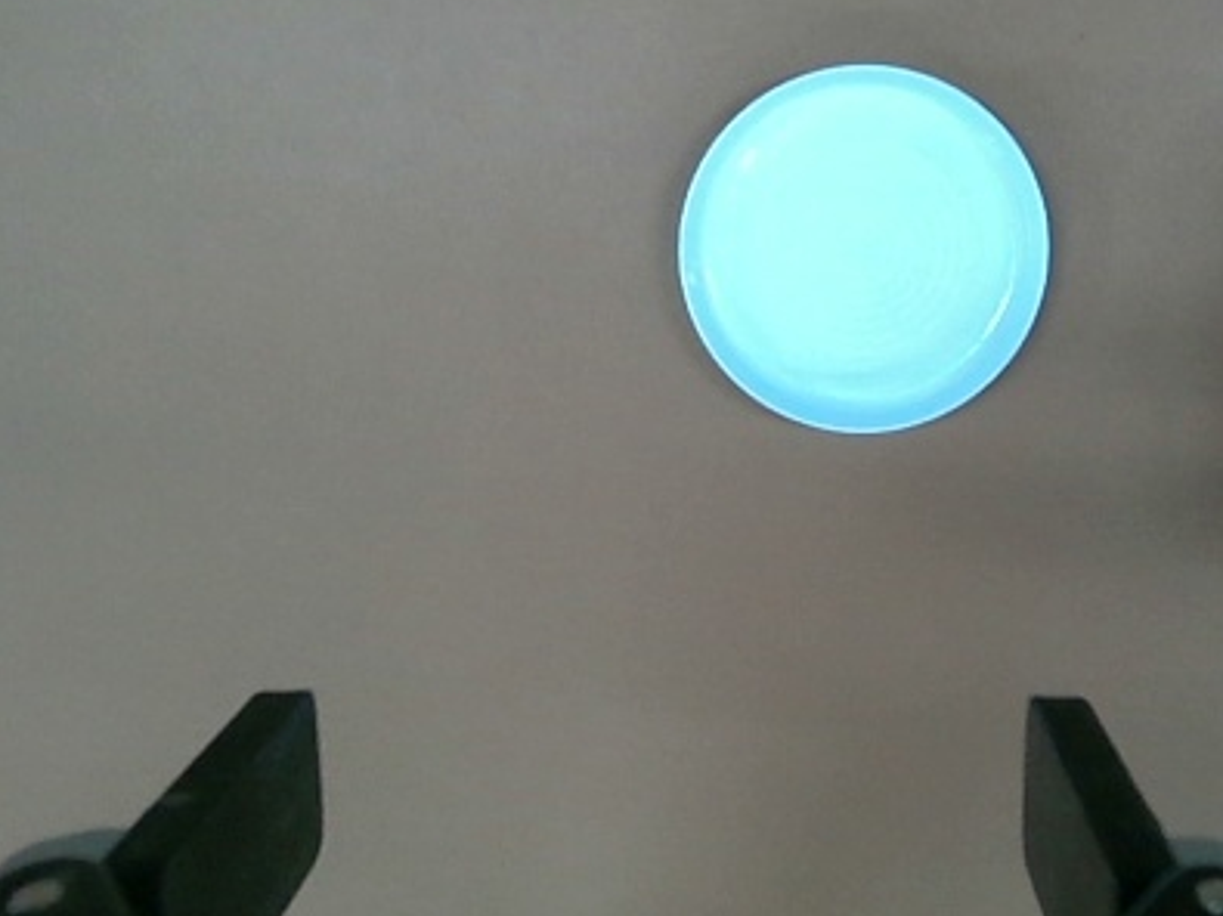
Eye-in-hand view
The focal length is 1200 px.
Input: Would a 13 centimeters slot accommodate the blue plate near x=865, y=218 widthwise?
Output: No.
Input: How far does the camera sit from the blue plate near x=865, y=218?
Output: Its depth is about 61.3 centimeters.
